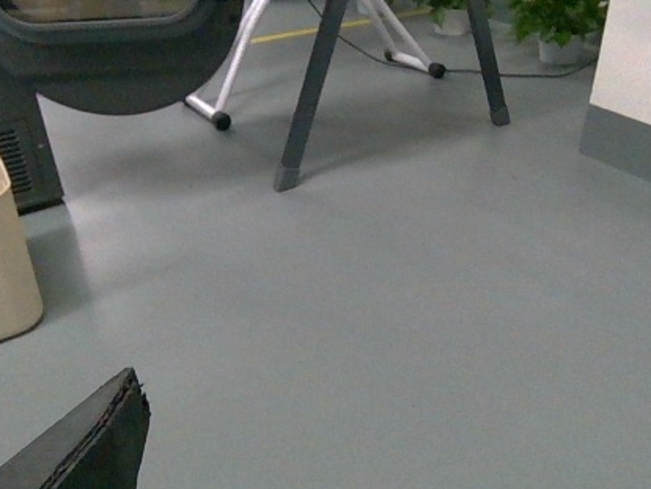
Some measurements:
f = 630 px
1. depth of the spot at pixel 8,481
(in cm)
About 7.5 centimetres.
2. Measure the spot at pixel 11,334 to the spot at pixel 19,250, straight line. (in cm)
~13.0 centimetres
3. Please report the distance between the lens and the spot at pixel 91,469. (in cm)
About 8.2 centimetres from the camera.
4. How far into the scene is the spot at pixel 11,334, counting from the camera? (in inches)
It's roughly 37.5 inches from the lens.
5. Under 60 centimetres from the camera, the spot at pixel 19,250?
No
